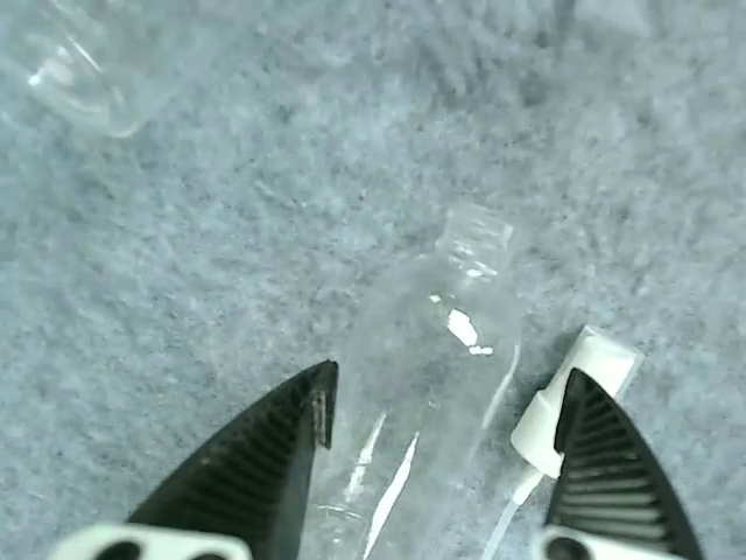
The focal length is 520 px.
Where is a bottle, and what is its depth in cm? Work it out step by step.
Location: (431, 352)
Edge pixels: (342, 360), (488, 428)
Apparent size = √((488 - 342)² + (428 - 360)²) = 161 px
Actual size ≈ 5.1 cm
Depth = focal length · actual size / apparent size = 520 · 5.1 / 161 = 16.5 cm
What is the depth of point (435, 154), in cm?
14.0
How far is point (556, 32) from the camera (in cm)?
13.2
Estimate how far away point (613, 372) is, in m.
0.143
